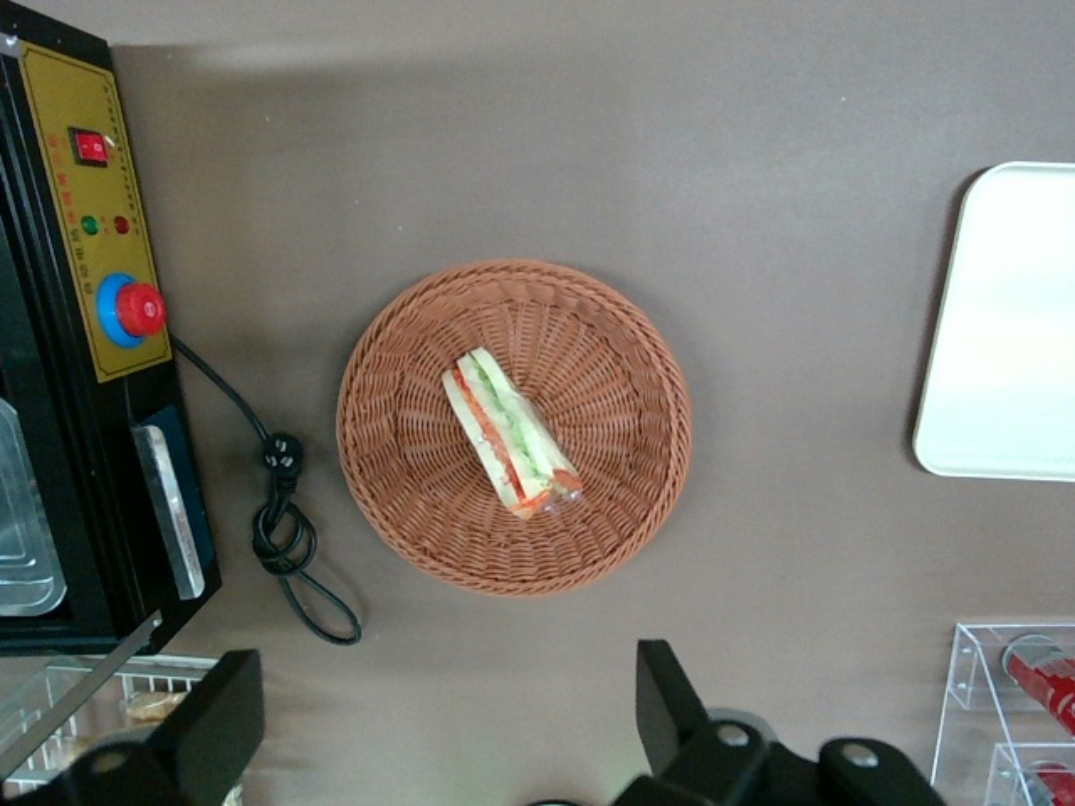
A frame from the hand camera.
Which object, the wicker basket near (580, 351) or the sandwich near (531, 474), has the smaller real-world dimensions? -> The sandwich.
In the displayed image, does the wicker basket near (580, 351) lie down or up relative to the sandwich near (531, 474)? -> Up.
